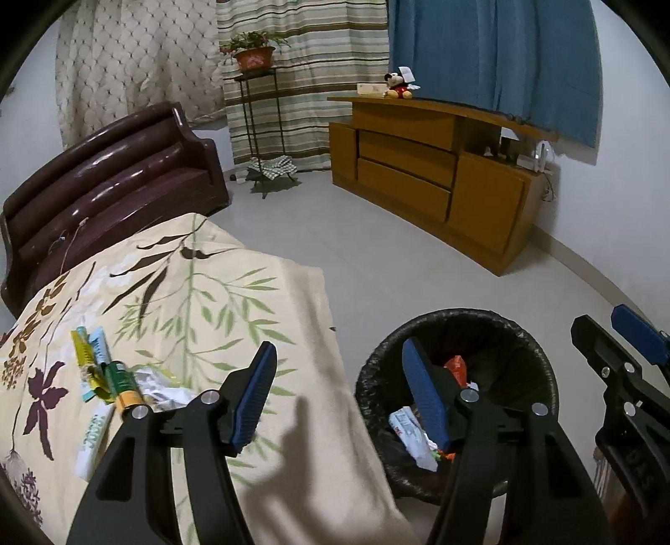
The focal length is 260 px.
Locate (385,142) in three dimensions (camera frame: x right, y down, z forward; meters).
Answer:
(0.248, -0.754, 1.229)

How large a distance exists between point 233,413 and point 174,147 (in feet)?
7.50

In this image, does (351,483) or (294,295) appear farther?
(294,295)

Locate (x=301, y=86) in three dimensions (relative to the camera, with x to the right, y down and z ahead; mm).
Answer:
(-298, -1545, 1583)

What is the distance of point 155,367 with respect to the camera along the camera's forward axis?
159mm

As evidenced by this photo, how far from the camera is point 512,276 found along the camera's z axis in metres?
1.05

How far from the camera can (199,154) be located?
1.46 metres

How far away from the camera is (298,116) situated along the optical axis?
5.701 feet

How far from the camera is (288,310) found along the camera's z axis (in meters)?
0.20

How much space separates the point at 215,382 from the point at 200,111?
95.12 inches

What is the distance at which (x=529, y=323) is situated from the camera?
84.0cm

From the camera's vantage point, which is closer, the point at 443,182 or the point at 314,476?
the point at 314,476

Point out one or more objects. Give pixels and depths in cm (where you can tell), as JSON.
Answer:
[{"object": "wooden cabinet", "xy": [440, 176], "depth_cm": 106.5}, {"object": "black-lined trash bin", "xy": [540, 356], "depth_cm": 23.9}, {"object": "leaf-print tablecloth", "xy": [189, 294], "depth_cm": 21.9}, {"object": "brown leather sofa", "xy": [105, 176]}, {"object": "plant stand", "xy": [256, 73], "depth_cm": 127.6}]

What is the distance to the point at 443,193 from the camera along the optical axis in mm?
1100

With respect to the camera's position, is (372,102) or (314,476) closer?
(314,476)

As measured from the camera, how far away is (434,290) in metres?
1.02

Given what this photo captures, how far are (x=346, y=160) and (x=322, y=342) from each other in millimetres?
1622

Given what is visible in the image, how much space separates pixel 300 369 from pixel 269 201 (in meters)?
1.77
